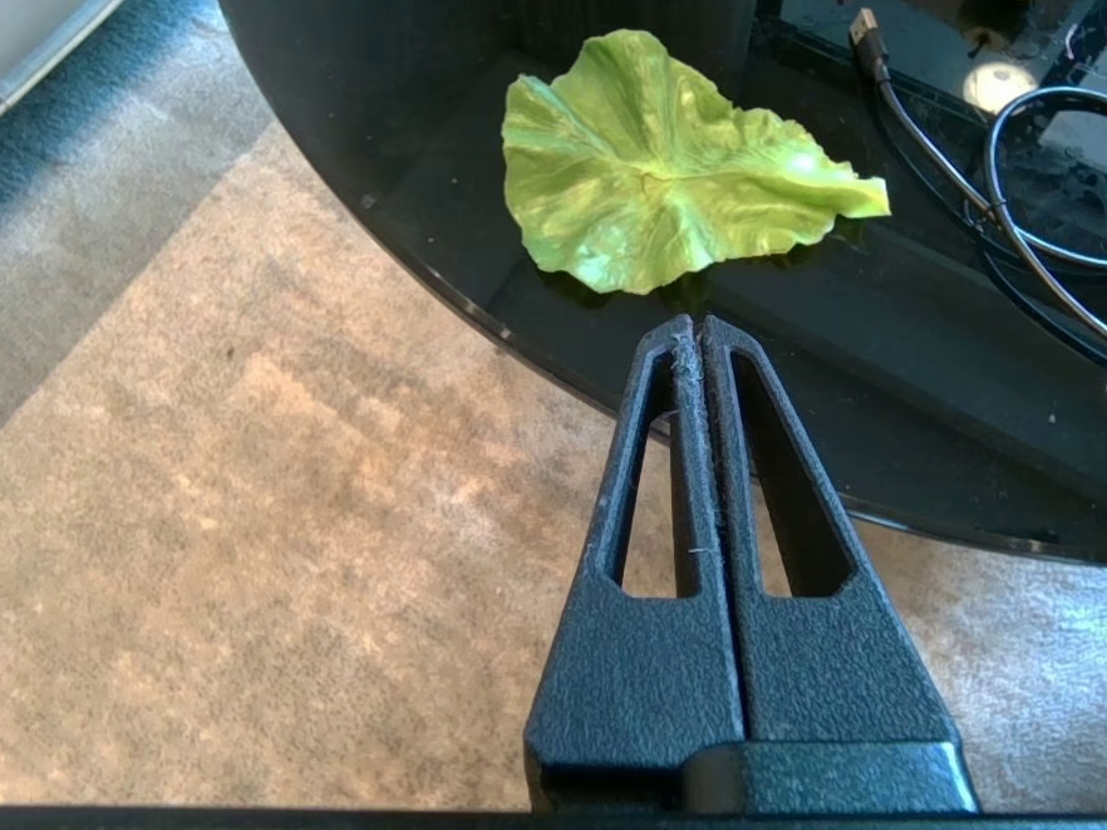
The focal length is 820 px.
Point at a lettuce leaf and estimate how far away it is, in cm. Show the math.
Position in the image: (652, 171)
Endpoints: (648, 32), (716, 264)
Size in pixels = √((716 − 648)² + (264 − 32)²) = 242 px
Physical size ≈ 10.2 cm
Depth = focal length × physical size / size in pixels = 820 × 10.2 / 242 = 34.6 cm
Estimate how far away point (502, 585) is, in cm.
72.3
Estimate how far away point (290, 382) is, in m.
0.792
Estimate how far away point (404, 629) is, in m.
0.712
